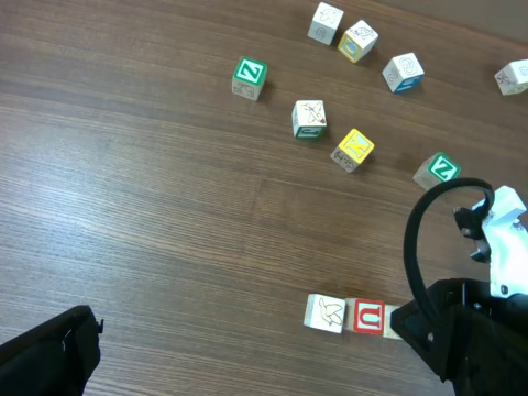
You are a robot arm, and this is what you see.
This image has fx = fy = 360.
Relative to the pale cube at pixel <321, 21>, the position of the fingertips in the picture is lower.
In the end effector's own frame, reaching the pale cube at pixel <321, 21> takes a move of 6 centimeters to the right, 8 centimeters up and 39 centimeters forward.
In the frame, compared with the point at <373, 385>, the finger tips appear higher.
